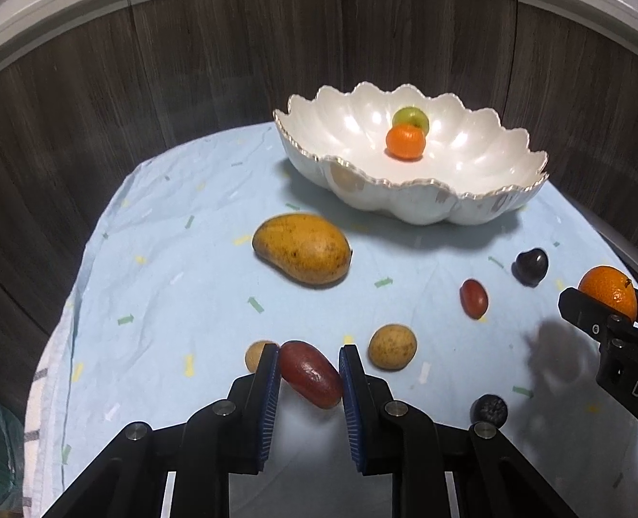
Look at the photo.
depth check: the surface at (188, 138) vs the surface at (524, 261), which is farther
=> I'd go with the surface at (188, 138).
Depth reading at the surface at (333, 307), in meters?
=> Estimated at 0.189 meters.
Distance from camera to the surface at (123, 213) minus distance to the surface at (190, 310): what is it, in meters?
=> 0.084 meters, approximately.
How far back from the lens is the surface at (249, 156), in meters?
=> The camera is 0.347 meters from the surface at (249, 156).
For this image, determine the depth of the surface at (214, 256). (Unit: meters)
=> The camera is 0.224 meters from the surface at (214, 256).
